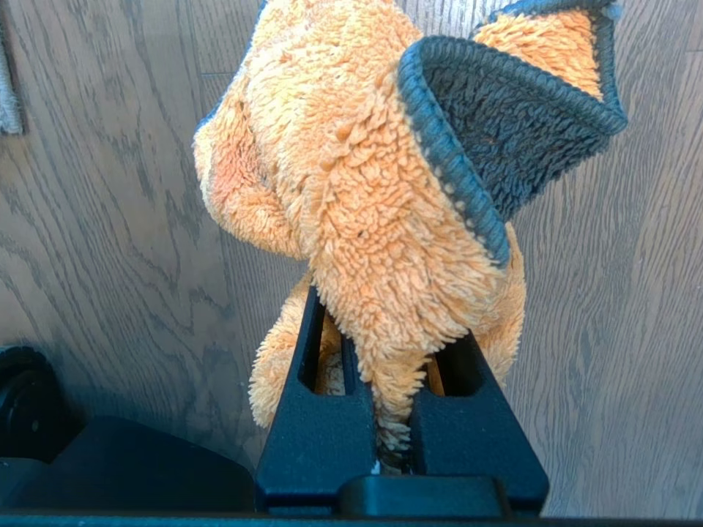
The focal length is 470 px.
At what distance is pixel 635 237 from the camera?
0.455 meters

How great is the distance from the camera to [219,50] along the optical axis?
36.9cm

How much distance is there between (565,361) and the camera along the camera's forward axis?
51.4 centimetres

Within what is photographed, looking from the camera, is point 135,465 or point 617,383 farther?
point 617,383

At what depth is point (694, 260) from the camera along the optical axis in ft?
1.513

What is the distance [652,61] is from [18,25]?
508mm

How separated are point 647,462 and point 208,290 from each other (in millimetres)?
555

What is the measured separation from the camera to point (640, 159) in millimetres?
424

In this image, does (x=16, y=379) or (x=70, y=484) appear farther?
(x=16, y=379)

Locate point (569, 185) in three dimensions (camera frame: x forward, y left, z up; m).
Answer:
(0.430, -0.196, 0.071)

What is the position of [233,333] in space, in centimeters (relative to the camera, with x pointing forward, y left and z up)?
(48.1, 12.3, -7.2)

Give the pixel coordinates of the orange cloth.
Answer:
(365, 183)

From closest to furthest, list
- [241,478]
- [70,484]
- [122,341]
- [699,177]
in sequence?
[70,484]
[699,177]
[122,341]
[241,478]

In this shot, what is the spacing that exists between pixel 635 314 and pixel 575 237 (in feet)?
0.380

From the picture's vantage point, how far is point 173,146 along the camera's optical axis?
39.8cm

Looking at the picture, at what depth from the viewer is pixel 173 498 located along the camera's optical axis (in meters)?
0.443

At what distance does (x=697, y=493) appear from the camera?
1.958 ft

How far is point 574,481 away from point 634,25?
0.506 meters
